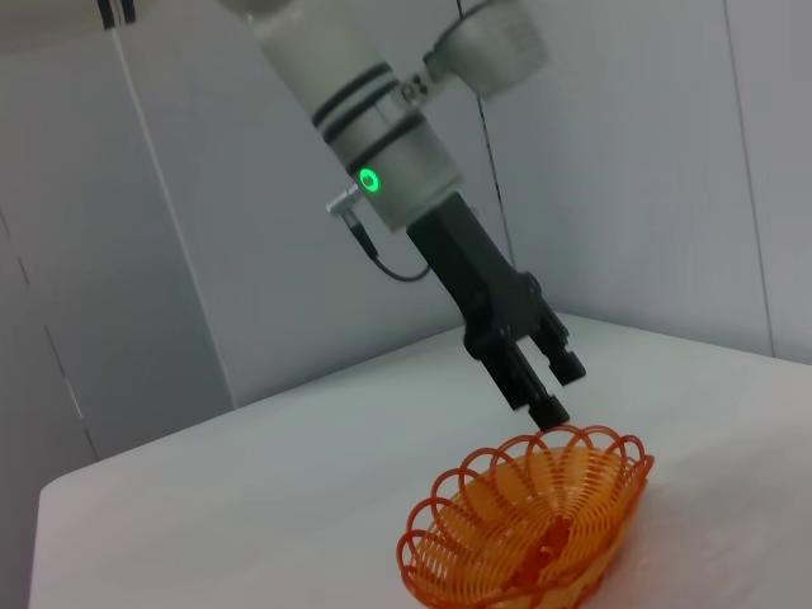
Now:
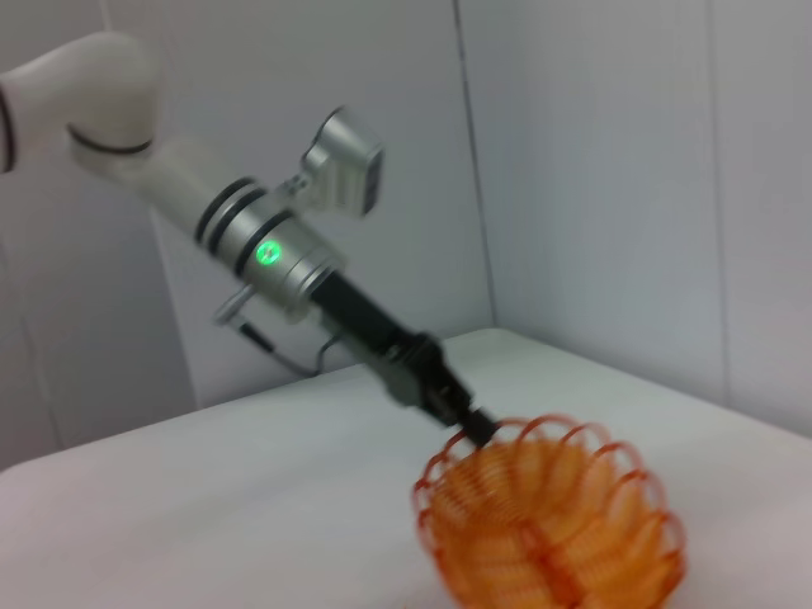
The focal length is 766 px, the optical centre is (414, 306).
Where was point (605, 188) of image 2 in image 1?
[628, 150]
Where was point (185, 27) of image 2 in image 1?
[194, 27]
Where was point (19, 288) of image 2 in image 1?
[45, 307]
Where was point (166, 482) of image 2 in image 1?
[214, 478]
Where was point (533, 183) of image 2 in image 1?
[552, 155]
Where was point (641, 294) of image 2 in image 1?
[673, 254]
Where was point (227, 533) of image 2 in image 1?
[283, 518]
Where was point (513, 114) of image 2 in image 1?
[526, 88]
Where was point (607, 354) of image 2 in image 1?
[642, 319]
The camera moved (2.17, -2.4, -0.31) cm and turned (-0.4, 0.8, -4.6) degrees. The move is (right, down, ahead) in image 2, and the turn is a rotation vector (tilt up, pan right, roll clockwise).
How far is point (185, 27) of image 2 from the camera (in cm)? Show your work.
Same point in image 1: (194, 27)
Lens distortion: small
Corrected for the turn = (194, 27) rotated by (0.4, -0.8, 4.6) degrees = (205, 3)
Disparity in y = 3 − 27 = -24 px
Pixels from centre = 3 − 306 = -303 px
Depth = (focal length × move down − pixels from centre × move ahead) / disparity = (766 × (-2.4) − (-303) × (-0.31)) / (-24) = (-1838.4 − 93.93) / (-24) = -1932.33 / (-24) = 80.5 cm
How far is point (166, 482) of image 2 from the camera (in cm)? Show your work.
Same point in image 1: (214, 478)
Lens distortion: small
Corrected for the turn = (214, 478) rotated by (0.4, -0.8, 4.6) degrees = (190, 456)
Disparity in y = 456 − 482 = -26 px
Pixels from centre = 456 − 306 = 150 px
Depth = (focal length × move down − pixels from centre × move ahead) / disparity = (766 × (-2.4) − 150 × (-0.31)) / (-26) = (-1838.4 − (-46.5)) / (-26) = -1791.9 / (-26) = 68.9 cm
